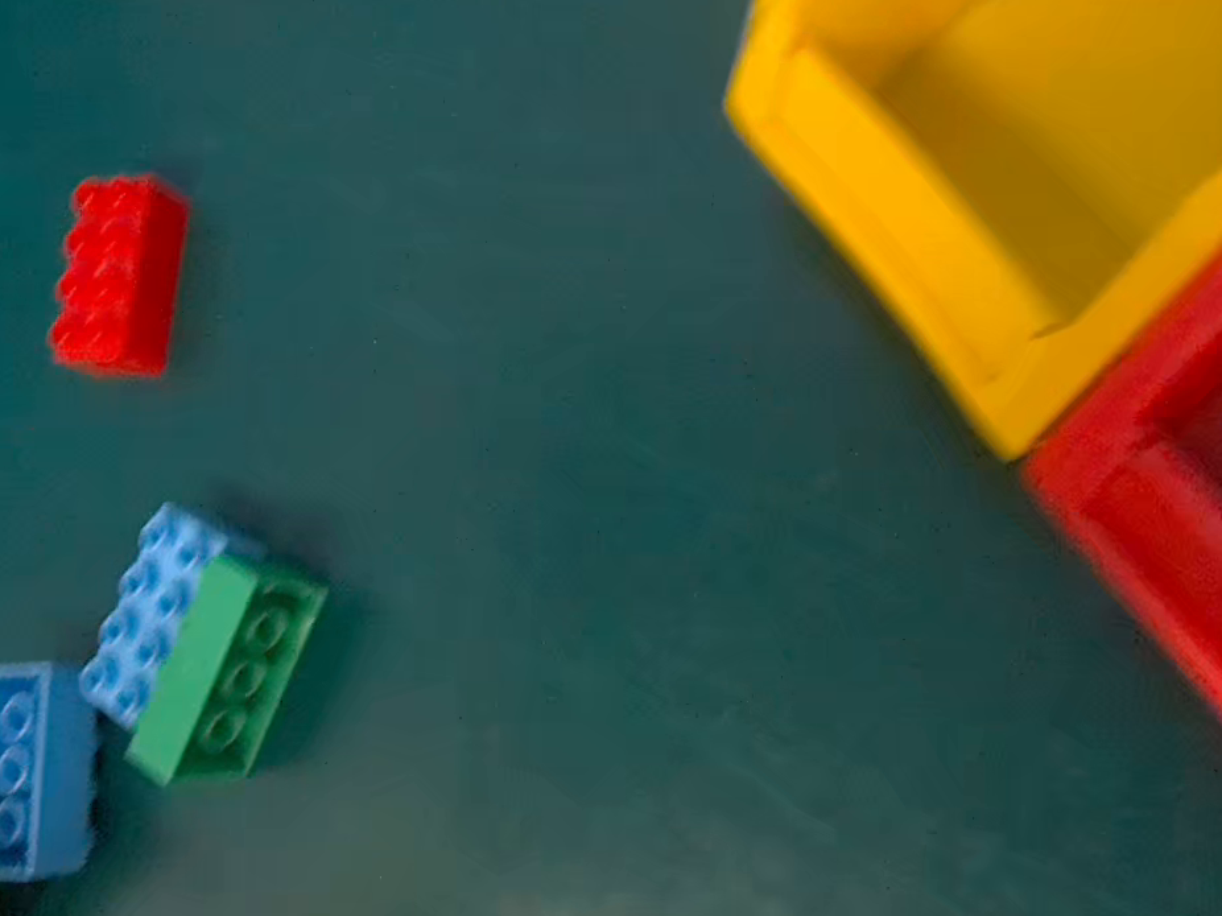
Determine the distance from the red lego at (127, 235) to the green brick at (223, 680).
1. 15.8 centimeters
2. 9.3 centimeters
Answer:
1
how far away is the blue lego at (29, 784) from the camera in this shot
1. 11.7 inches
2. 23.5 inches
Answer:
1
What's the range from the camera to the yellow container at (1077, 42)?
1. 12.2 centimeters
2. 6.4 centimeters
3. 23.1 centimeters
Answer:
3
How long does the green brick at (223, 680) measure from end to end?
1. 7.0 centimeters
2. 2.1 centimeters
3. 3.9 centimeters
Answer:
1
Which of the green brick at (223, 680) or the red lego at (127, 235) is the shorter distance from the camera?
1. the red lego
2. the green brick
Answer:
2
